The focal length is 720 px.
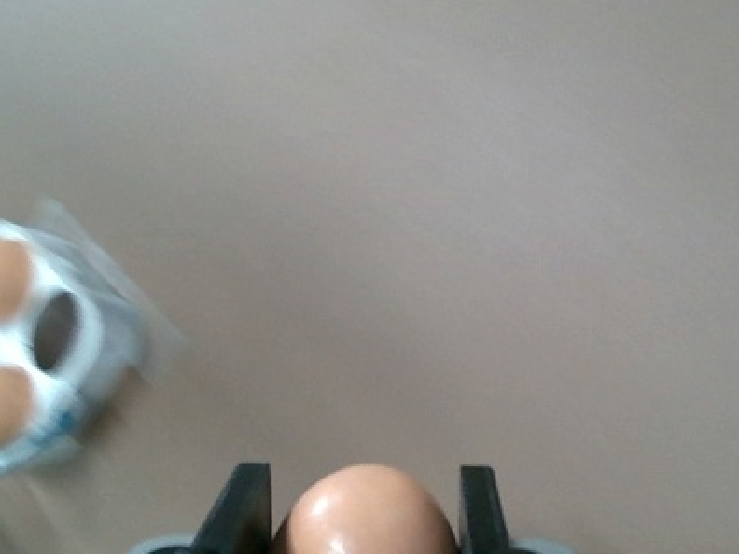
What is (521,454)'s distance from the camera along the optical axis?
283 millimetres

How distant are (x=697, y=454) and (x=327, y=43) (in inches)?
9.70

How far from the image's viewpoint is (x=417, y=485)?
0.513ft

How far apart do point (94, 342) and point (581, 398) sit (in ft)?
0.717

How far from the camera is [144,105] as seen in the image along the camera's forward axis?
1.309ft

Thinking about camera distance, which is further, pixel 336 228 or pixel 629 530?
pixel 336 228

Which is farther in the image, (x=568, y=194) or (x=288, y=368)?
(x=288, y=368)

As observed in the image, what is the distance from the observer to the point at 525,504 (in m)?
0.280

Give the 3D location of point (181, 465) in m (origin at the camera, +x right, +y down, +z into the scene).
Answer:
(-0.088, 0.089, 0.350)

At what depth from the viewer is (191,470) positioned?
348 mm

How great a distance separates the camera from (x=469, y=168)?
31.0 cm

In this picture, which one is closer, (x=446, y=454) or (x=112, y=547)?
(x=446, y=454)

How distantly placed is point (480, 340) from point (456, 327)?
12 millimetres

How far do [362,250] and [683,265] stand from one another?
5.34 inches

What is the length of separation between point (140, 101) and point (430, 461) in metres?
0.250

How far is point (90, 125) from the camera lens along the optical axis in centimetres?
41.4

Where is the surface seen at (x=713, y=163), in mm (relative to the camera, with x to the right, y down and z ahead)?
(132, -43, 267)

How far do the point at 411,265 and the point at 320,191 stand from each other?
6.0 cm

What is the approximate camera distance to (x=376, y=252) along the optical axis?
0.323 meters

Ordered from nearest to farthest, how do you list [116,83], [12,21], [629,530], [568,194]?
1. [629,530]
2. [568,194]
3. [116,83]
4. [12,21]

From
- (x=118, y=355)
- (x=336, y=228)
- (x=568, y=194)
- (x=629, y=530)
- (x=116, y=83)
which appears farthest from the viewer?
(x=116, y=83)

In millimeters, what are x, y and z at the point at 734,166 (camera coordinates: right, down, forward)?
(138, -42, 263)

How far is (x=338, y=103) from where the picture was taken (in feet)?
1.129
